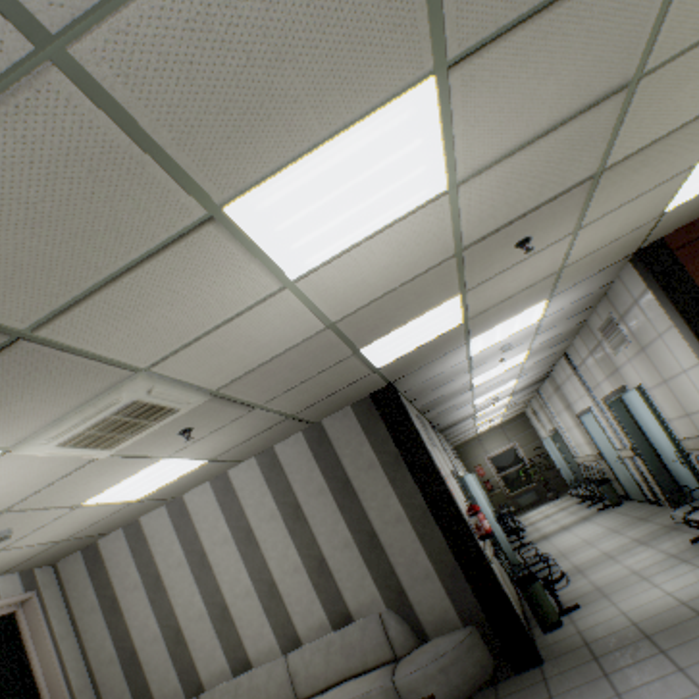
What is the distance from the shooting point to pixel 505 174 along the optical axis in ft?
11.5

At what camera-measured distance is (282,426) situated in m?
6.60

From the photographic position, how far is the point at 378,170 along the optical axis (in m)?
2.79

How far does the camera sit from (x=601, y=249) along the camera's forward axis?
20.3ft

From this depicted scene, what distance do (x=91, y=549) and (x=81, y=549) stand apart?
144mm

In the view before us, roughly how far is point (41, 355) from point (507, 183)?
8.74 ft

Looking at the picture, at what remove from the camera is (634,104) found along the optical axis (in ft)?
11.5

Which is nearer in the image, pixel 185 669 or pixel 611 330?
pixel 185 669

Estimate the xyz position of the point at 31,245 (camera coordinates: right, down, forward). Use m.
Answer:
(-1.12, -0.36, 2.07)

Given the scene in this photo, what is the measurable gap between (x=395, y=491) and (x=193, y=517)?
2523mm

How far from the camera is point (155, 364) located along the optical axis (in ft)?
11.5

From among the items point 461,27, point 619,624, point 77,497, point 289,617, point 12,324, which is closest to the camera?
point 461,27

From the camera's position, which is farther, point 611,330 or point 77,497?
point 611,330

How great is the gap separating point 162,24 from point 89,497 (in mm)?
4886

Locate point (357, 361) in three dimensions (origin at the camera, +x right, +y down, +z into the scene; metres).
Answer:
(0.04, 0.12, 5.61)

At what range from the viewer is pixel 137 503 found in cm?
669

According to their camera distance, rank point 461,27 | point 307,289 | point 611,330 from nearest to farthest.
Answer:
1. point 461,27
2. point 307,289
3. point 611,330

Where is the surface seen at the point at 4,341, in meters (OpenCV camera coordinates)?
(-1.50, -0.03, 2.54)

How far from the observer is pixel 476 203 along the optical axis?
3.67 meters

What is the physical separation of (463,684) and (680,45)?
544cm

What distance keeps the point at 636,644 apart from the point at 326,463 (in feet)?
11.4

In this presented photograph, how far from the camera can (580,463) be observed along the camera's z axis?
18.0 m

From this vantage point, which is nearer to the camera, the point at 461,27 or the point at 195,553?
the point at 461,27
